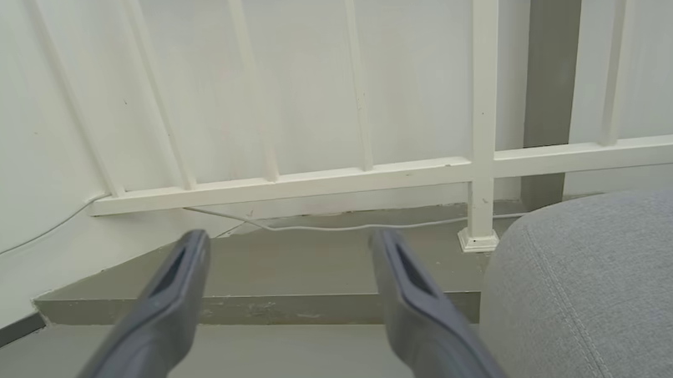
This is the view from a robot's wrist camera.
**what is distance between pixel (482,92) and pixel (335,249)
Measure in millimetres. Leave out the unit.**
410

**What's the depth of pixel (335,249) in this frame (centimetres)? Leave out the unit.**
88.2

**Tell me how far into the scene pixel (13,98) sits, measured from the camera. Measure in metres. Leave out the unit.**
0.725

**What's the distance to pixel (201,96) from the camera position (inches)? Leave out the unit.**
38.7

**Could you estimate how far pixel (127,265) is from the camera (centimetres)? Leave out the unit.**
93.2

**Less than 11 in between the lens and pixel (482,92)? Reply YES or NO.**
NO

